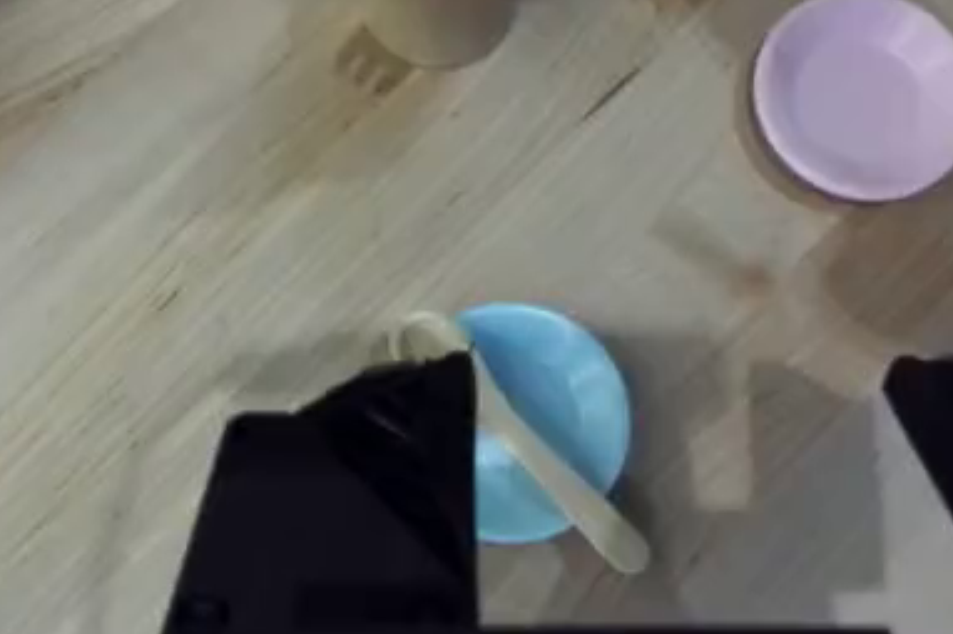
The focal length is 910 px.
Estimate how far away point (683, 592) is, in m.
0.302
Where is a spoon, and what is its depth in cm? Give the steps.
Location: (426, 336)
Edges: (404, 320), (647, 552)
Span in the image = √((647 − 404)² + (552 − 320)²) = 336 px
Real span ≈ 10.7 cm
Distance = focal length × real span ÷ span in the image = 910 × 10.7 ÷ 336 = 29.0 cm
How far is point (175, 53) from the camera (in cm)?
33.1
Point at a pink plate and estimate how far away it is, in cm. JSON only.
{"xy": [864, 63], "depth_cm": 33.0}
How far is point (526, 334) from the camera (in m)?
0.306
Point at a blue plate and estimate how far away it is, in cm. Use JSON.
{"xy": [548, 361], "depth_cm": 30.6}
